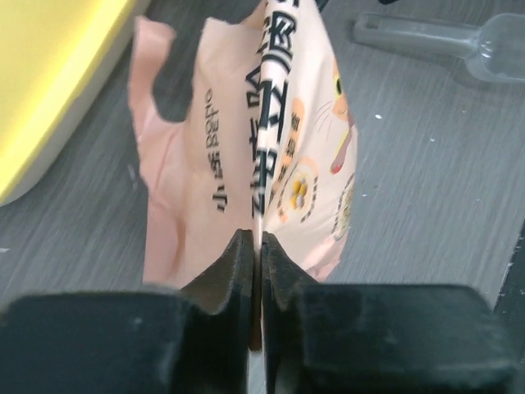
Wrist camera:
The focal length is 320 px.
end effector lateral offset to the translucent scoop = Right 9.9 inches.
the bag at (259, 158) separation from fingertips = 1.6 inches.
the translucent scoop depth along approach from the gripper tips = 10.3 inches.
